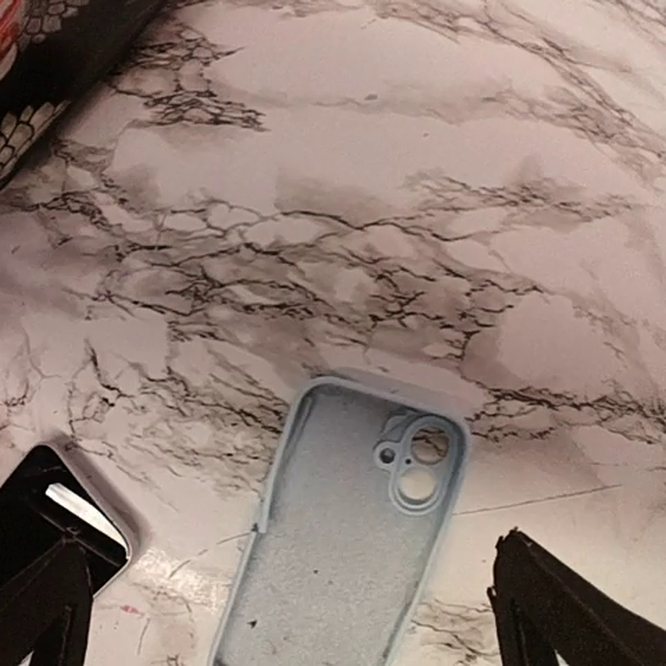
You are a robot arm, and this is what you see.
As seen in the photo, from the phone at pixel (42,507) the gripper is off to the right.
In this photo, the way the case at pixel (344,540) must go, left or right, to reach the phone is left.
